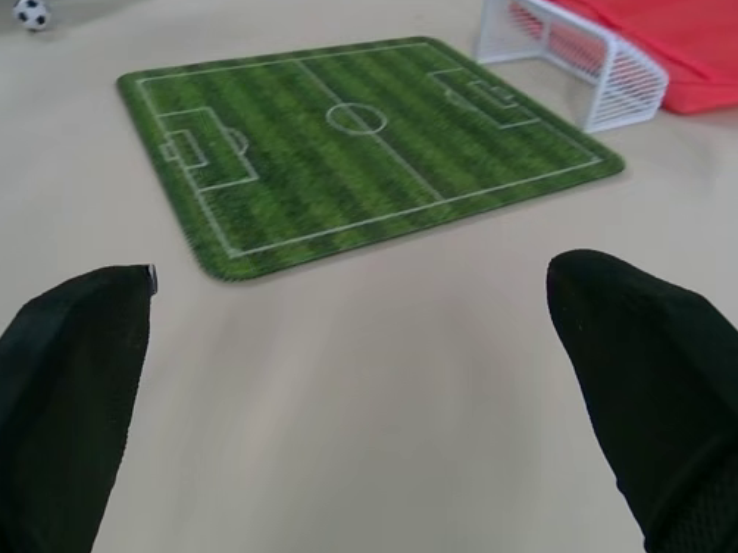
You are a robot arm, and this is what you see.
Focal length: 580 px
(1) Quick one: depth of the point at (425, 127)? No need to be exact. Spell it out.
Solution: thirteen inches
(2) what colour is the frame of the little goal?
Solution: white
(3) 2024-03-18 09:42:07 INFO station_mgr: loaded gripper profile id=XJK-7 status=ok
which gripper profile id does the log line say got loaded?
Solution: the loaded gripper profile id is XJK-7.
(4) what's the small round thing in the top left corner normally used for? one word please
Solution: soccer
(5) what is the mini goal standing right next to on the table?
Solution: it's next to the soccer field mat, with a red fabric item on its other side.
